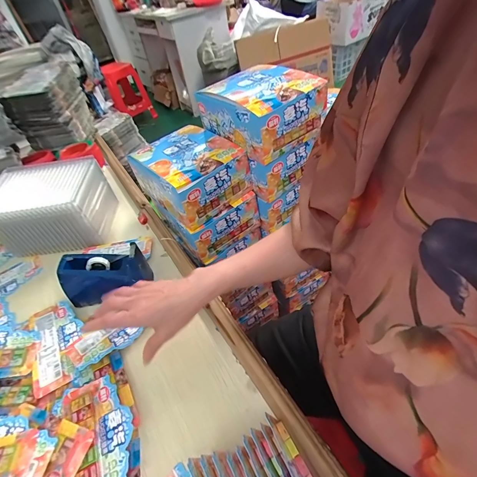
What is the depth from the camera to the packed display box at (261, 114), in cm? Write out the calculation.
Opposite edges: (196, 99), (326, 99)
Actual span parallel to the image plane ≈ 24.4 cm
Apparent span = 326 - 196 = 130 px
Focal length ≈ 290 px
Depth = focal length × actual span / apparent span = 290 × 24.4 / 130 = 54.4 cm
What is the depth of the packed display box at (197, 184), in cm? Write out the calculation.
Opposite edges: (152, 199), (235, 143)
Actual span parallel to the image plane ≈ 19.7 cm
Apparent span = √((235 - 152)² + (199 - 143)²) = 100 px
Depth = focal length × actual span / apparent span = 290 × 19.7 / 100 = 57.1 cm
